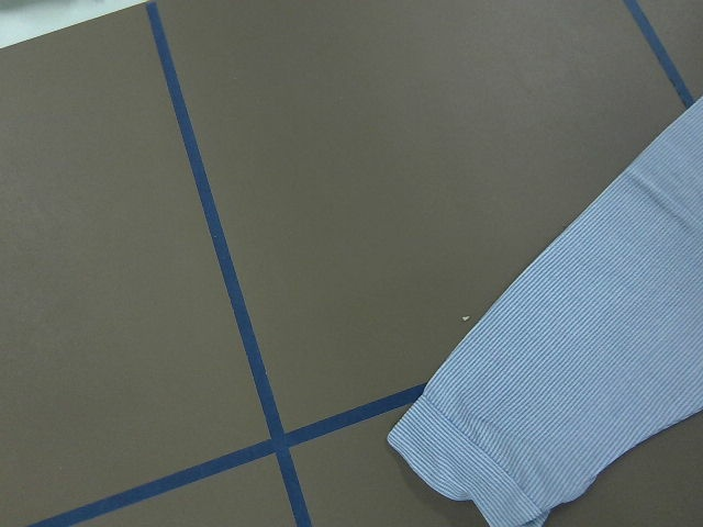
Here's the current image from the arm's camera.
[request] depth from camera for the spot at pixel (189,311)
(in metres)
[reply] roughly 0.39 metres
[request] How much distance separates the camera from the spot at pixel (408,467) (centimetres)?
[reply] roughly 36 centimetres
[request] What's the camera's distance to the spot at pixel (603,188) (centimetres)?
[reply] roughly 41 centimetres
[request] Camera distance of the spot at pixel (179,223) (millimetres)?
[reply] roughly 407 millimetres
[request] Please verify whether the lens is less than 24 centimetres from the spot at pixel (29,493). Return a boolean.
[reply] false
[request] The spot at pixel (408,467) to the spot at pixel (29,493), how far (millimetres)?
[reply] roughly 270 millimetres
